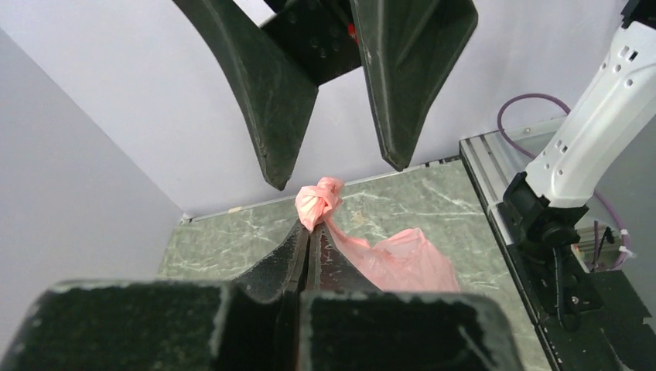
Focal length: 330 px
How long would a straight line from the point at (507, 180) to the point at (31, 103) be? Give it in inches. Just the number.
33.9
What distance separates the point at (507, 180) from the camera? Give it in inches. Just the number.
24.4
Where along the depth axis is the point at (31, 103), counting from the camera? Give it in inches. Just the number.
22.5
What's the distance from my viewpoint to the point at (377, 155)? Give it in inches. Just the number.
29.6
Of the point at (376, 294) and the point at (169, 105), which one is farther from the camera?
point at (169, 105)
whether the point at (287, 264) is farther from the viewer than the point at (145, 260)
Answer yes or no.
no
